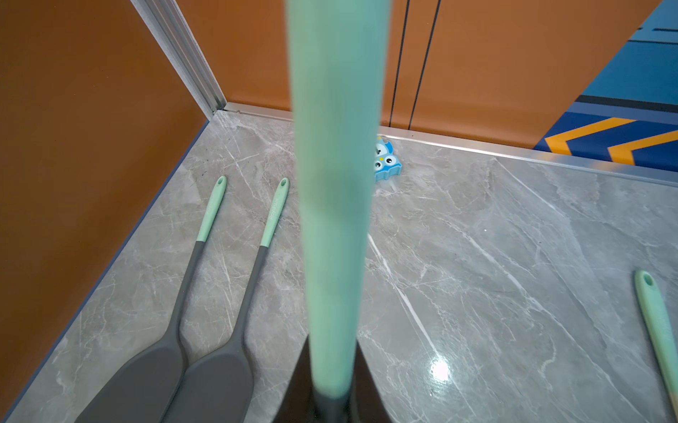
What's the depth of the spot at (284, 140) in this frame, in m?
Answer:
It's about 0.428 m away.
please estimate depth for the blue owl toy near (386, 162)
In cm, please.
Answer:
Its depth is about 37.0 cm.
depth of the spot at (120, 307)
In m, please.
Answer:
I'd estimate 0.317 m.
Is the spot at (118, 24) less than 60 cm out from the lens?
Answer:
yes
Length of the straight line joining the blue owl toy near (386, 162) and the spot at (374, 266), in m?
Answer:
Just about 0.150 m.
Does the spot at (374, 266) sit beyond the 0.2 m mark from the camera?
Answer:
yes
